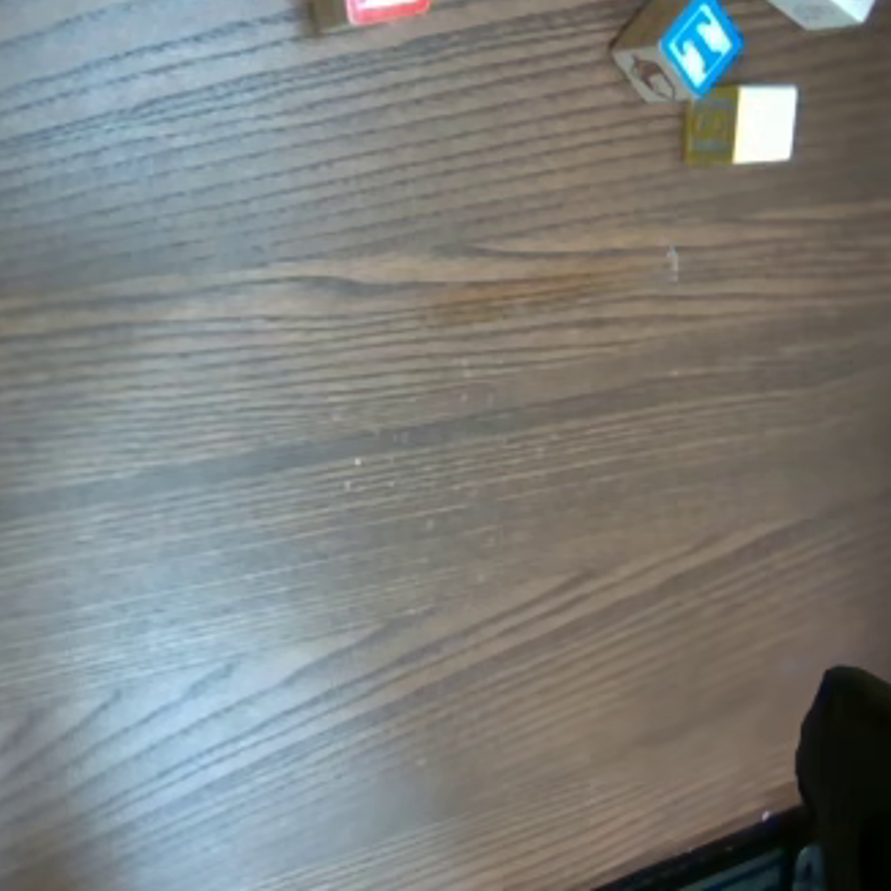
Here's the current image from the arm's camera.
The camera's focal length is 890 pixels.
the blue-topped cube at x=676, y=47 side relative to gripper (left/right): right
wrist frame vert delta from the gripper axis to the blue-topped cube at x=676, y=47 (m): 0.045 up
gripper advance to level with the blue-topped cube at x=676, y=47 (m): 0.291
